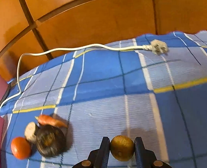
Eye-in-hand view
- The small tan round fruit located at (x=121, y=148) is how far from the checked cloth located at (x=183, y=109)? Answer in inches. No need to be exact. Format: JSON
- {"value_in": 4}
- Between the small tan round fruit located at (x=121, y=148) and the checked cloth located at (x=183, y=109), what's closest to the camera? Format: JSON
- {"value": "small tan round fruit"}
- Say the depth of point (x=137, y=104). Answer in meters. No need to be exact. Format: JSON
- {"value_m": 0.17}
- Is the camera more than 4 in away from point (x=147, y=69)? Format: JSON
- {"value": true}
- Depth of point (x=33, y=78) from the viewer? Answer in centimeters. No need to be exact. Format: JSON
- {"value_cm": 36}
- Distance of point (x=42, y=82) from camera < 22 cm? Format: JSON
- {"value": false}
